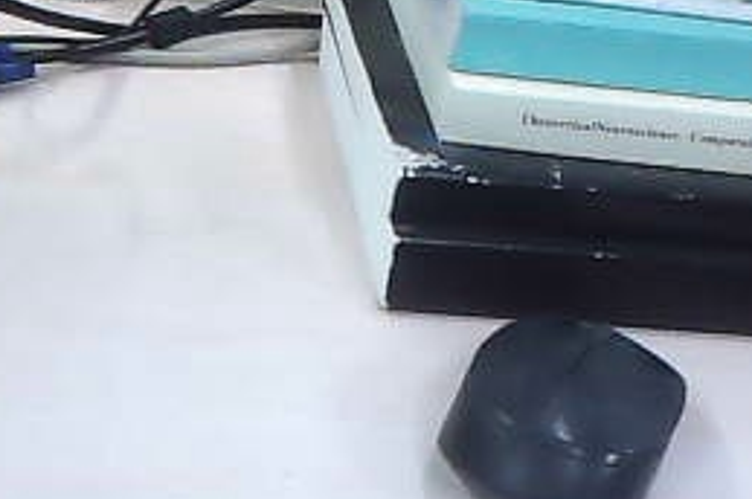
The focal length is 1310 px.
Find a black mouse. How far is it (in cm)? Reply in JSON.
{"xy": [558, 425], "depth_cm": 23.0}
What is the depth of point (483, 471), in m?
0.23
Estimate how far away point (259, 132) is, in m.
0.34
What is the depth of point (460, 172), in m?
0.28
